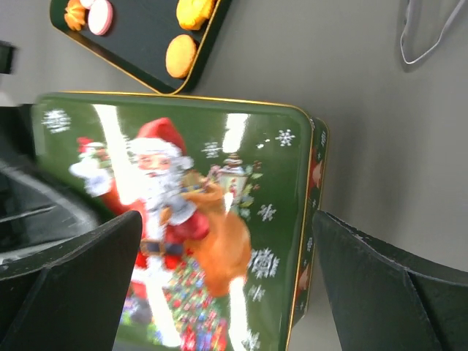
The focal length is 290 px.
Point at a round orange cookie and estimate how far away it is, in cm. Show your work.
Pixel: (180, 53)
Edge pixels: (174, 76), (186, 34)
Size in pixels = sqrt((186 - 174)**2 + (76 - 34)**2) = 44 px
Physical size ~ 4.3 cm
Distance = focal length * physical size / size in pixels = 290 * 4.3 / 44 = 28.3 cm
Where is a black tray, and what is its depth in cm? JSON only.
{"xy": [145, 25], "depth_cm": 33.3}
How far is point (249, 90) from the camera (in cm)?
26.2
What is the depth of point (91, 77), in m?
0.401
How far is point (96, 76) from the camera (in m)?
0.393
